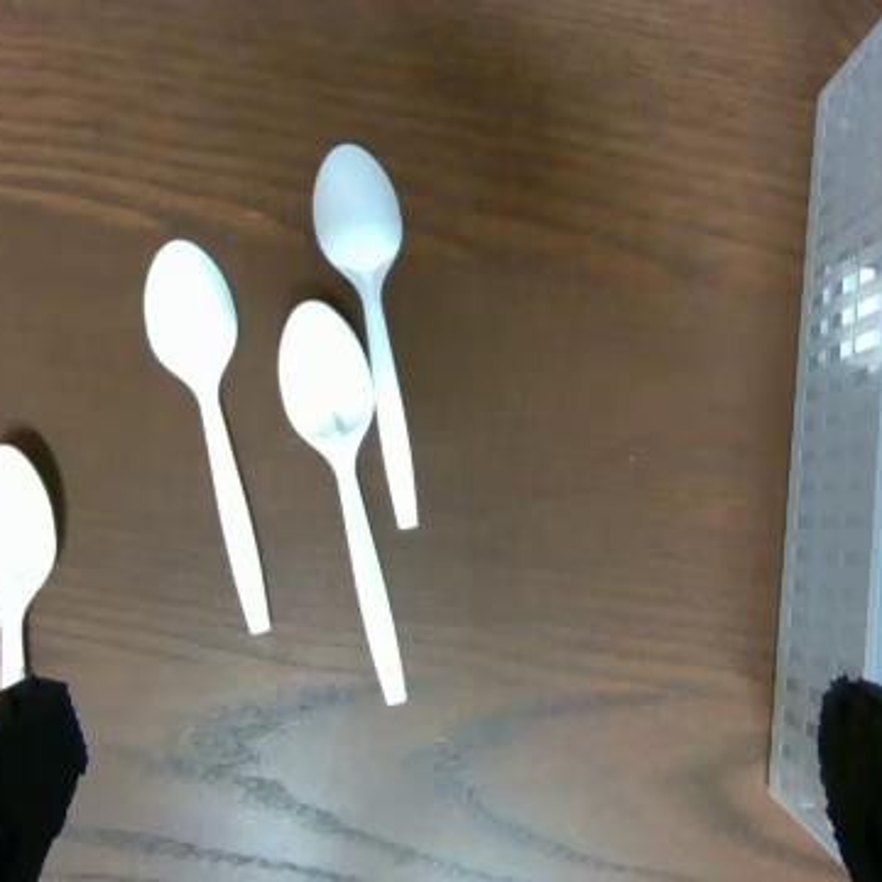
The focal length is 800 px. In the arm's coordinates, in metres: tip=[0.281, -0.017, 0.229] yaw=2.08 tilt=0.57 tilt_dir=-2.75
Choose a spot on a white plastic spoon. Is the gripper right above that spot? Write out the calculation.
White plastic spoon: at (6, 530)
Going straight down, the gripper lands at: (390, 587)
Offset right in the picture ≈ -0.157 m
Offset up in the picture ≈ 0.021 m
Picture right, in the arm's axes = (cos(yaw), sin(yaw)) = (cos(2.08), sin(2.08)) = (-0.487, 0.873)
Picture up, in the arm's axes = (-sin(yaw), cos(yaw)) = (-0.873, -0.487)
Move = offset right * picture right + offset up * picture up = -0.157 * (-0.487, 0.873) + 0.021 * (-0.873, -0.487) = (0.058, -0.147) m
Goal = tip + move = (0.281, -0.017) + (0.058, -0.147) = (0.339, -0.164) m
Length of the move = sqrt(0.058^2 + (-0.147)^2) = 0.158 m
Lined up (within 0.02 m)? 0.158 >= 0.02, so no
